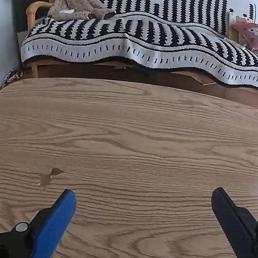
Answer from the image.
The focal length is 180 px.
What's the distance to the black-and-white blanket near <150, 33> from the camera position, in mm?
801 mm
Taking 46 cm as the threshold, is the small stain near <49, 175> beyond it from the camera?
nope
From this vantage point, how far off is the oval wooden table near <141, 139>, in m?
0.304 m
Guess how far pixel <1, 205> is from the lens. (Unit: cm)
19.2 cm
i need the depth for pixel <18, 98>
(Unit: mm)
370 mm
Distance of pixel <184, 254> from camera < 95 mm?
nope
